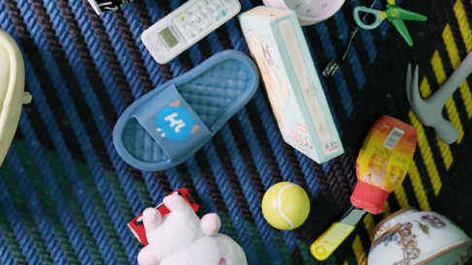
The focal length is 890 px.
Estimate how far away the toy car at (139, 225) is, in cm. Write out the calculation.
Opposite edges: (133, 235), (193, 197)
True span: about 9.5 cm
Span in the image = sqrt((193 - 133)^2 + (235 - 197)^2) = 71 px
Depth = focal length * true span / span in the image = 890 * 9.5 / 71 = 119.1 cm
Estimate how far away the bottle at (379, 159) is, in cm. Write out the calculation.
Opposite edges: (401, 121), (362, 209)
True span: about 13.6 cm
Span in the image = sqrt((401 - 362)^2 + (209 - 121)^2) = 96 px
Depth = focal length * true span / span in the image = 890 * 13.6 / 96 = 126.1 cm
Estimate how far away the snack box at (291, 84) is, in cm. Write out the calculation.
Opposite edges: (263, 6), (322, 164)
True span: about 21.8 cm
Span in the image = sqrt((322 - 263)^2 + (164 - 6)^2) = 169 px
Depth = focal length * true span / span in the image = 890 * 21.8 / 169 = 114.8 cm
